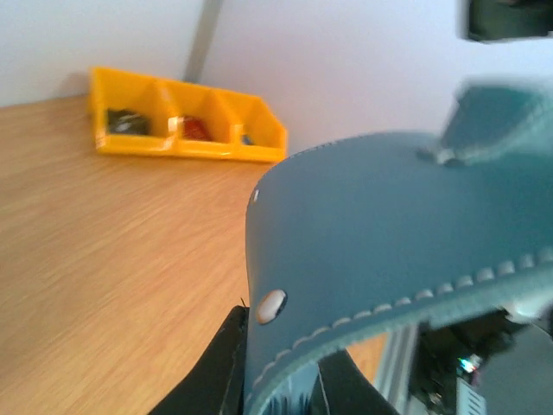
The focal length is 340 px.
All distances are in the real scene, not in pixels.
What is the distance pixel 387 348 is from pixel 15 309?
1.551ft

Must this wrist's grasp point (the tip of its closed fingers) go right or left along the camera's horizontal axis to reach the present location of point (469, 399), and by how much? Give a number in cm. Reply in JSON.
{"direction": "right", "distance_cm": 28.4}

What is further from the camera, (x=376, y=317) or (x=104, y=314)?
(x=104, y=314)

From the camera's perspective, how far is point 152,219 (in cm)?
49.7

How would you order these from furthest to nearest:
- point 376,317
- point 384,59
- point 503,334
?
point 384,59
point 503,334
point 376,317

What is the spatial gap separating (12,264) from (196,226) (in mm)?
230

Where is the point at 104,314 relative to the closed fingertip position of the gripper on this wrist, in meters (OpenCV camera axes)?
(-0.188, 0.087, 0.275)

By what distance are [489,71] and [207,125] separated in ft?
1.796

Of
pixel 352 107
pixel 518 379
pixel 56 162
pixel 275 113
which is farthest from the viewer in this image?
pixel 275 113

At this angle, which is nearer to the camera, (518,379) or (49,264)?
(49,264)

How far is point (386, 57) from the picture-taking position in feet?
2.190

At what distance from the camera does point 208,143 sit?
2.042 feet

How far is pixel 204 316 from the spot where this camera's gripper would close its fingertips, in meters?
0.351

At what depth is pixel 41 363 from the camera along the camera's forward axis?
0.315 meters

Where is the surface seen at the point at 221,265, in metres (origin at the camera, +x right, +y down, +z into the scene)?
(-0.075, 0.088, 0.488)

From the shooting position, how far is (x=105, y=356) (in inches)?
13.41

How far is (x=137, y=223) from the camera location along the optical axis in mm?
480

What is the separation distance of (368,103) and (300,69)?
172mm

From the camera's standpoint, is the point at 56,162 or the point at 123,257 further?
the point at 56,162

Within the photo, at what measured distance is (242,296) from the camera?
18.25 inches

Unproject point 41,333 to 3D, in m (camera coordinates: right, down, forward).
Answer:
(-0.231, 0.128, 0.333)

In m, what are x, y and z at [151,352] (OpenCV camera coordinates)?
(-0.132, 0.159, 0.362)

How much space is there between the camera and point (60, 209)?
1.458 feet

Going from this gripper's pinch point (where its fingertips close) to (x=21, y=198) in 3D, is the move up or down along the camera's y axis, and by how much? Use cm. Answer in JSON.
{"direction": "up", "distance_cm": 4.2}

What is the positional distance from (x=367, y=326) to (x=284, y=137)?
683 mm

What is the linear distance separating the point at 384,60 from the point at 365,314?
717 millimetres

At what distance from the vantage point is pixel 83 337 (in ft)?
1.130
